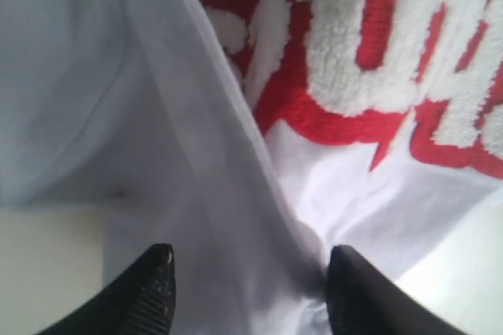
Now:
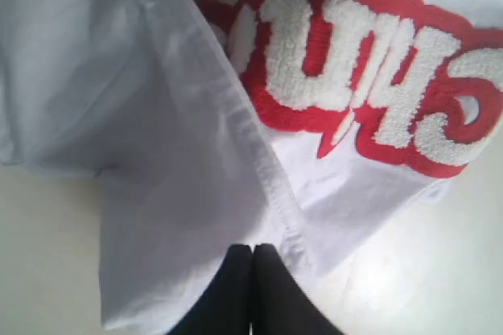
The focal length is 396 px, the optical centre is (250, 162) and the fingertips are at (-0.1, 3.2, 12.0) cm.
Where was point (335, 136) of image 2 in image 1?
[392, 143]
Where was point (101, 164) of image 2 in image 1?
[104, 193]
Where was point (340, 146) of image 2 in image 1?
[392, 152]
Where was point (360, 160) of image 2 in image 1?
[415, 166]
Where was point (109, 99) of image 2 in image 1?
[104, 119]
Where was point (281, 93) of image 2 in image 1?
[328, 96]
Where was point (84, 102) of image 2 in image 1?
[74, 123]
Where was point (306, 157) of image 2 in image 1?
[356, 172]
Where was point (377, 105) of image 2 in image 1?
[439, 97]
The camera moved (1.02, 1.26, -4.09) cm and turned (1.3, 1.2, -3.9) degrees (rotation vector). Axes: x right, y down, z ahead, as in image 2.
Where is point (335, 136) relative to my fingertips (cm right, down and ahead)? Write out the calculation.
Same point in image 1: (392, 143)
Lens distortion: small
Without the rotation = (392, 143) rotated by (-1.3, -1.2, 3.9) degrees = (383, 161)
Shift in x = 383 - 335 = 48 px
Pixels from centre = 383 - 250 = 133 px
Depth = (focal length * move right - pixels from centre * move ahead) / shift = (396 * 1.02 - 133 * (-4.09)) / 48 = (403.92 - (-543.97)) / 48 = 947.89 / 48 = 19.7 cm
Right of the camera = (x - centre x) * depth / focal length = (335 - 250) * 19.7 / 396 = 4.2 cm
Down from the camera = (y - centre y) * depth / focal length = (136 - 162) * 19.7 / 396 = -1.3 cm
Offset = (right, down, depth) - fingertips = (4.2, -1.3, 19.7) - (-0.1, 3.2, 12.0) = (4.3, -4.5, 7.7) cm
Between the fingers? no
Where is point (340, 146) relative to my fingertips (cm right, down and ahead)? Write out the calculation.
Same point in image 1: (392, 152)
Lens distortion: small
Without the rotation = (392, 152) rotated by (-1.3, -1.2, 3.9) degrees = (383, 170)
Shift in x = 383 - 340 = 43 px
Pixels from centre = 383 - 250 = 133 px
Depth = (focal length * move right - pixels from centre * move ahead) / shift = (396 * 1.02 - 133 * (-4.09)) / 43 = (403.92 - (-543.97)) / 43 = 947.89 / 43 = 22.0 cm
Right of the camera = (x - centre x) * depth / focal length = (340 - 250) * 22.0 / 396 = 5.0 cm
Down from the camera = (y - centre y) * depth / focal length = (146 - 162) * 22.0 / 396 = -0.9 cm
Offset = (right, down, depth) - fingertips = (5.0, -0.9, 22.0) - (-0.1, 3.2, 12.0) = (5.1, -4.1, 10.0) cm
Between the fingers? no
